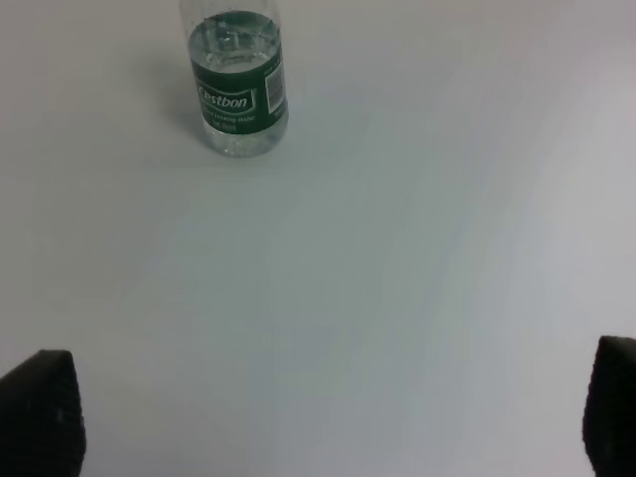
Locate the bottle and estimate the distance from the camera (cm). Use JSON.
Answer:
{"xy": [236, 80], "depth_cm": 41.4}

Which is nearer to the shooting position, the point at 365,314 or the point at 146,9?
the point at 365,314

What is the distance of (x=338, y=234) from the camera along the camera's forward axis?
16.71 inches

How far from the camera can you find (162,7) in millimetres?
568

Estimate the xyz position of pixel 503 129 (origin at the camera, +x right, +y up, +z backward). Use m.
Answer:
(0.131, 0.077, -0.481)

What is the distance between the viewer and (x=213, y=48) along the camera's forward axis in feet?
1.320

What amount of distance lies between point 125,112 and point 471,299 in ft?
0.921

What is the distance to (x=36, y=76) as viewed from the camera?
521 millimetres

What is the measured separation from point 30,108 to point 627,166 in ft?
1.390

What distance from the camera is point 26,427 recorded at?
0.098m

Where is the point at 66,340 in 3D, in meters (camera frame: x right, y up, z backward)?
(-0.141, -0.057, -0.380)

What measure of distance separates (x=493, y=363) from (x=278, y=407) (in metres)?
0.120

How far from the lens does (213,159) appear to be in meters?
0.464

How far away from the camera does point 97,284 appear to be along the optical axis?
403 mm

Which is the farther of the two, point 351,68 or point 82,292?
point 351,68

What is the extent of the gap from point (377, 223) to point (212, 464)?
178 millimetres

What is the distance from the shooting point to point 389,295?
398 mm
